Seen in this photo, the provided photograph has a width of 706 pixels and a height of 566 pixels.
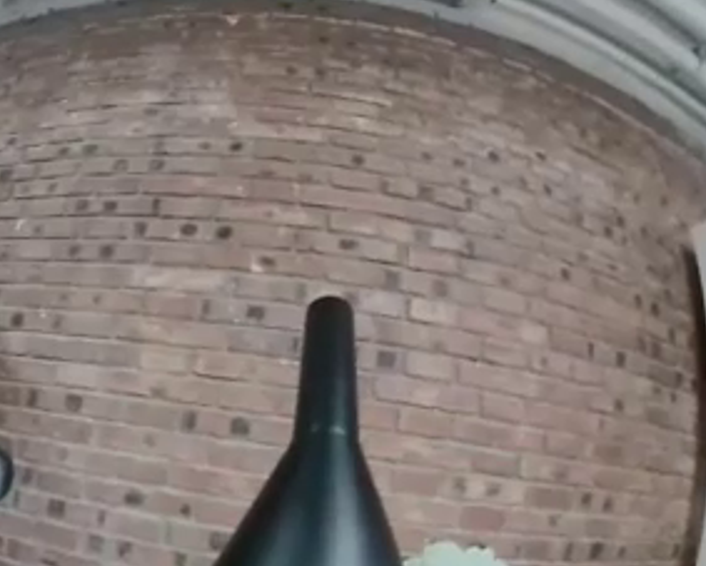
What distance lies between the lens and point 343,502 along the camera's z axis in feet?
0.612

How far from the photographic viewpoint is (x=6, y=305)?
629 millimetres

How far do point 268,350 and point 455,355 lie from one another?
40.4 cm

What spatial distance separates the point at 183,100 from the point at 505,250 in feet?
2.895

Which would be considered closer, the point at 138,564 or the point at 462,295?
the point at 138,564

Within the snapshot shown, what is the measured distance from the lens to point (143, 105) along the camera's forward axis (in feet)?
3.026

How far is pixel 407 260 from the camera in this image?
0.908 m

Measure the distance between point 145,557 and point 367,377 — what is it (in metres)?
0.590

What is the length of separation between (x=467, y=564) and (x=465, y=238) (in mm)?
754

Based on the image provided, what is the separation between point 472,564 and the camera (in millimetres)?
336

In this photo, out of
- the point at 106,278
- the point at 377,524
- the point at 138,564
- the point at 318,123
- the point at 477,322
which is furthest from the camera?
the point at 318,123

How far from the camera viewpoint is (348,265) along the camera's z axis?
0.864 meters

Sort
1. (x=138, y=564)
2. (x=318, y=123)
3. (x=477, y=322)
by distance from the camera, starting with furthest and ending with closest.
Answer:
1. (x=318, y=123)
2. (x=477, y=322)
3. (x=138, y=564)

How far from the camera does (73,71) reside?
37.18 inches

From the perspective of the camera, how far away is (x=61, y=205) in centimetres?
75.8

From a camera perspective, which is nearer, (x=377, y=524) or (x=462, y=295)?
(x=377, y=524)

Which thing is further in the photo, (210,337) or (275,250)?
(275,250)

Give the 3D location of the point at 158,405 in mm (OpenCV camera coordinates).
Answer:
(-373, 229, 643)

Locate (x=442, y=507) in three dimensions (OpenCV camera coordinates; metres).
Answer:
(0.216, 0.440, 0.725)

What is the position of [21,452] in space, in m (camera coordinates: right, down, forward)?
(-0.675, 0.322, 0.516)

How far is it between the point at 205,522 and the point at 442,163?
1.017 meters

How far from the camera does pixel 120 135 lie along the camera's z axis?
2.854 ft

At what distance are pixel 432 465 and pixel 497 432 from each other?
0.562ft
